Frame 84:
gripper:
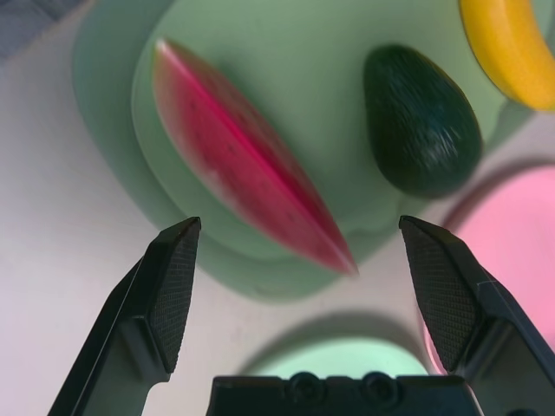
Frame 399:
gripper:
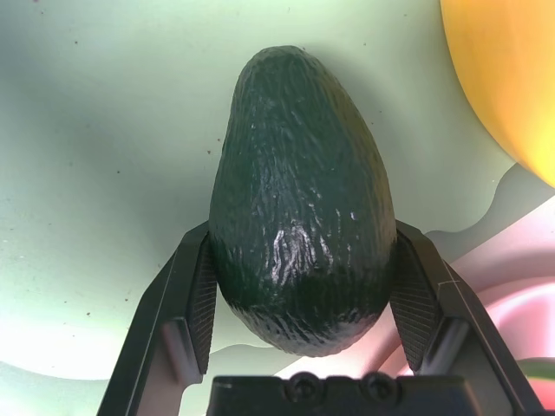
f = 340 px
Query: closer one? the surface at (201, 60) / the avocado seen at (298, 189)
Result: avocado seen at (298, 189)
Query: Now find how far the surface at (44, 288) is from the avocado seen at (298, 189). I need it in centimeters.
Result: 11.1
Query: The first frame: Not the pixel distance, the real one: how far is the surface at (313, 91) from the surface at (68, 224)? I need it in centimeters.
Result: 15.8
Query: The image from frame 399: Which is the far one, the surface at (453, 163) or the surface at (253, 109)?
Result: surface at (453, 163)
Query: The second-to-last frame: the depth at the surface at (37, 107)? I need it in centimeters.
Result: 16.8
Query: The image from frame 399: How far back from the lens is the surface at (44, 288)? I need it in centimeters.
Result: 13.1
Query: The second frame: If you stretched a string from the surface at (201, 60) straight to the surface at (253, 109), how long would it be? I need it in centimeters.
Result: 4.2
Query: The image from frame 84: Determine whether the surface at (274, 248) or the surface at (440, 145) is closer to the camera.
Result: surface at (440, 145)
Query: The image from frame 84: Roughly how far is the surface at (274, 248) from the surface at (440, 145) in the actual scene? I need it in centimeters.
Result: 11.1
